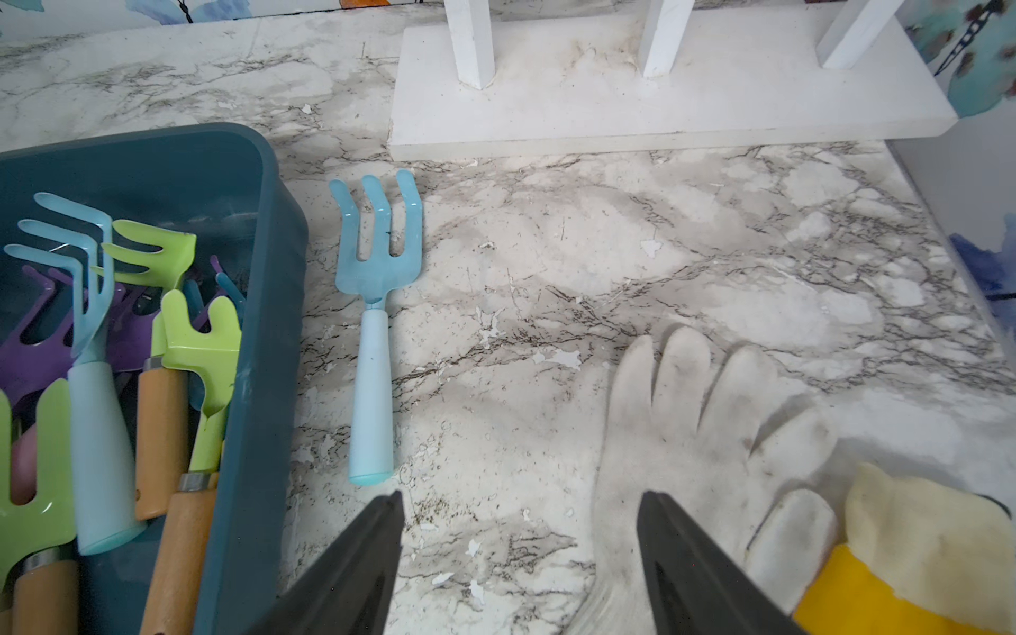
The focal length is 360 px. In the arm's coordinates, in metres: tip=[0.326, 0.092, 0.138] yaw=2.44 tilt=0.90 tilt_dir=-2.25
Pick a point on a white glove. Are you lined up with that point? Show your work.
White glove: pixel (679, 455)
Spot straight below the gripper: (518, 503)
Error right in the picture: about 0.096 m
Error up in the picture: about 0.025 m
Picture right, in the arm's axes = (cos(yaw), sin(yaw)) = (cos(2.44), sin(2.44)) = (-0.764, 0.645)
Picture up, in the arm's axes = (-sin(yaw), cos(yaw)) = (-0.645, -0.764)
Move = error right * picture right + error up * picture up = 0.096 * (-0.764, 0.645) + 0.025 * (-0.645, -0.764) = (-0.089, 0.043) m
Target = tip + move = (0.326, 0.092) + (-0.089, 0.043) = (0.237, 0.135) m
Length of the move = sqrt((-0.089)^2 + 0.043^2) = 0.099 m
Lined up (within 0.02 m)? 0.099 >= 0.02, so no
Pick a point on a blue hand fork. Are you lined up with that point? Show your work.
Blue hand fork: pixel (100, 442)
Spot straight below the gripper: (518, 503)
Error right in the picture: about -0.238 m
Error up in the picture: about 0.028 m
Picture right, in the arm's axes = (cos(yaw), sin(yaw)) = (cos(2.44), sin(2.44)) = (-0.764, 0.645)
Picture up, in the arm's axes = (-sin(yaw), cos(yaw)) = (-0.645, -0.764)
Move = error right * picture right + error up * picture up = -0.238 * (-0.764, 0.645) + 0.028 * (-0.645, -0.764) = (0.164, -0.175) m
Target = tip + move = (0.326, 0.092) + (0.164, -0.175) = (0.490, -0.083) m
Length of the move = sqrt(0.164^2 + (-0.175)^2) = 0.240 m
Lined up (within 0.02 m)? 0.240 >= 0.02, so no
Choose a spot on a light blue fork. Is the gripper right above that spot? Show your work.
Light blue fork: pixel (386, 272)
Spot straight below the gripper: (518, 503)
Error right in the picture: about -0.097 m
Error up in the picture: about 0.143 m
Picture right, in the arm's axes = (cos(yaw), sin(yaw)) = (cos(2.44), sin(2.44)) = (-0.764, 0.645)
Picture up, in the arm's axes = (-sin(yaw), cos(yaw)) = (-0.645, -0.764)
Move = error right * picture right + error up * picture up = -0.097 * (-0.764, 0.645) + 0.143 * (-0.645, -0.764) = (-0.018, -0.172) m
Target = tip + move = (0.326, 0.092) + (-0.018, -0.172) = (0.308, -0.080) m
Length of the move = sqrt((-0.018)^2 + (-0.172)^2) = 0.173 m
Lined up (within 0.02 m)? 0.173 >= 0.02, so no
